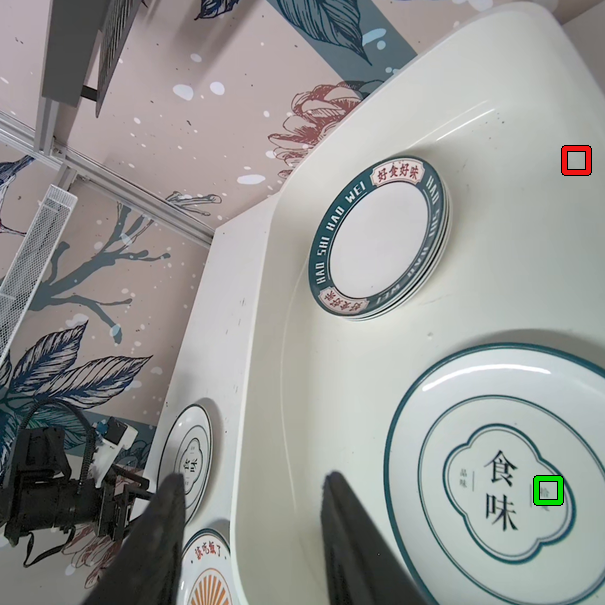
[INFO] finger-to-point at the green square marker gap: 9.4 in
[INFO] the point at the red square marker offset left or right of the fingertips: right 10.4 in
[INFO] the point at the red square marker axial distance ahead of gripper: 9.3 in
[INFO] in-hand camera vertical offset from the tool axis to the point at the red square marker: up 1.5 in
